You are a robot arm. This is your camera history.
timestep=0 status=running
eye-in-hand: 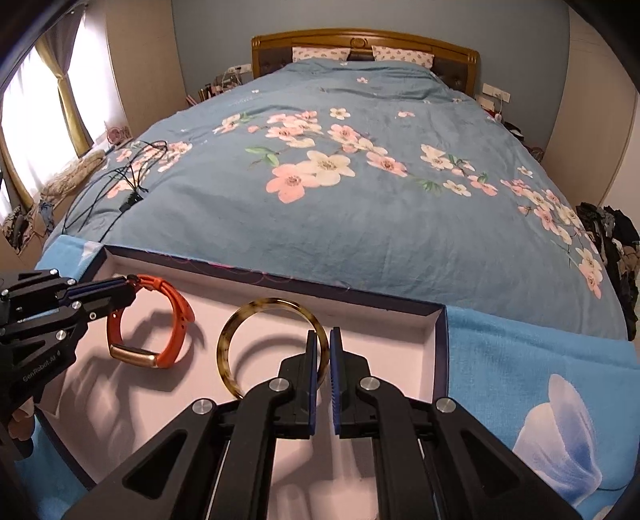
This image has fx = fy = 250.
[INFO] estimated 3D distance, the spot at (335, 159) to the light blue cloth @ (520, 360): 39.5 cm.
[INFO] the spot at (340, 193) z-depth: 33.8 cm.
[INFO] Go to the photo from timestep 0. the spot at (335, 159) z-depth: 39.2 cm.
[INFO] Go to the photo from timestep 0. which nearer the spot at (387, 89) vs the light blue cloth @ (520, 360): The light blue cloth @ (520, 360).
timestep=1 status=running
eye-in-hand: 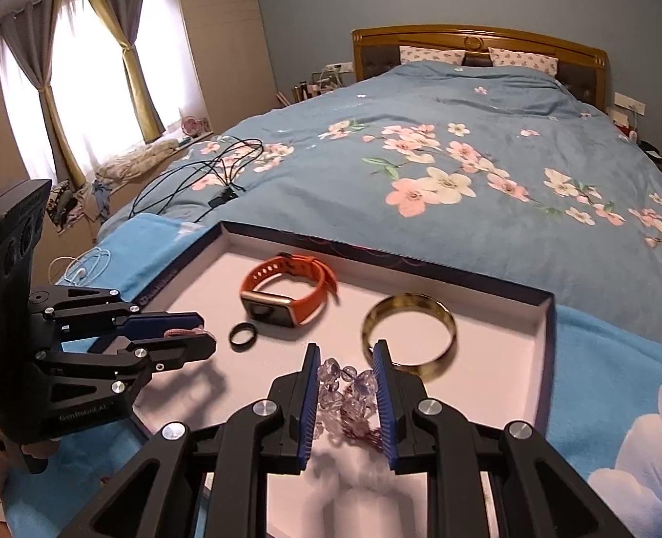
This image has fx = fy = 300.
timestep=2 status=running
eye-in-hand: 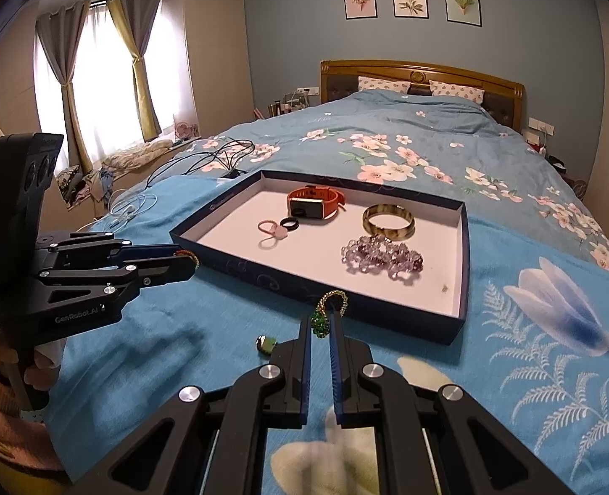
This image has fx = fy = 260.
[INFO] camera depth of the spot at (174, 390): 15.1 cm.
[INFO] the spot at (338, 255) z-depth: 25.5 cm.
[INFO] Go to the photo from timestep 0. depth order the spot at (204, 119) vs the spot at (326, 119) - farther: The spot at (204, 119).
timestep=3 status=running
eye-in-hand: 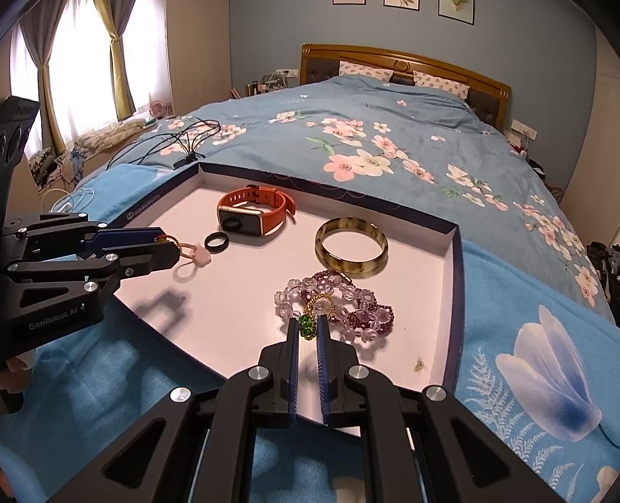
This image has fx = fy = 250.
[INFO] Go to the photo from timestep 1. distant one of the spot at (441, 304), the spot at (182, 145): The spot at (182, 145).
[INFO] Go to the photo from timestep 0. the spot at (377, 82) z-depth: 104.7 cm.
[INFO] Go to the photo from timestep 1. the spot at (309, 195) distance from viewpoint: 46.8 cm.
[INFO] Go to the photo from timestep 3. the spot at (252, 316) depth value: 16.1 cm.
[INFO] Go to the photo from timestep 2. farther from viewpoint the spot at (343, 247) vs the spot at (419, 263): The spot at (343, 247).
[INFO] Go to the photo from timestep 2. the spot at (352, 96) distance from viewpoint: 177.1 cm.
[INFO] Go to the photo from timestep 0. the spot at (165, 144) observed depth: 66.8 cm.
